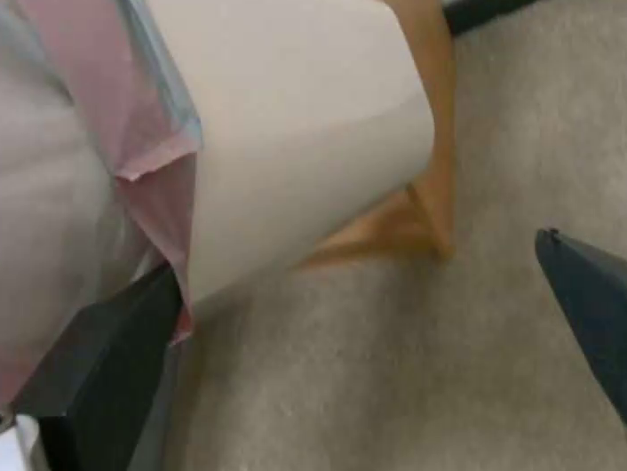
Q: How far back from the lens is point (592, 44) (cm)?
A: 59.9 cm.
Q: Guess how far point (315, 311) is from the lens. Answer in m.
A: 0.692 m.
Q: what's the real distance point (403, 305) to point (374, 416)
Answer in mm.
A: 121 mm.
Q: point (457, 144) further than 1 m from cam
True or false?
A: False.
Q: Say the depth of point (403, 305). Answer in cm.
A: 61.4 cm.
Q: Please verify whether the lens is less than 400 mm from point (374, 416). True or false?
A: False.
